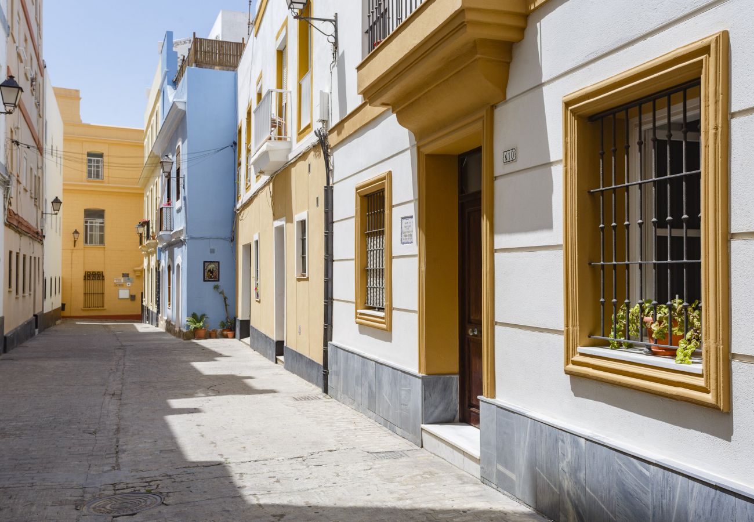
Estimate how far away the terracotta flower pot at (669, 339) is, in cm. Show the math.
Edges: (647, 335), (683, 335)
True size: about 19.9 cm
Size in pixels = 683 - 647 = 36 px
Focal length: about 730 px
Distance = focal length * true size / size in pixels = 730 * 19.9 / 36 = 403.5 cm
